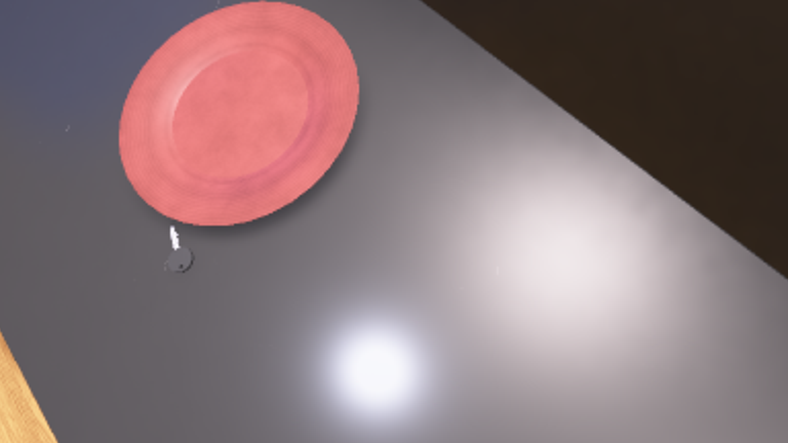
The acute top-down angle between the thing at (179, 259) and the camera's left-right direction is 51°.
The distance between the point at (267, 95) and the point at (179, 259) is 180 millimetres.
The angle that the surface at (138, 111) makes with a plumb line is 81°.
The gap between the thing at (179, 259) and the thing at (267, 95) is 13 millimetres.
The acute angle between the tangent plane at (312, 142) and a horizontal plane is 13°.
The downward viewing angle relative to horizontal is 67°.
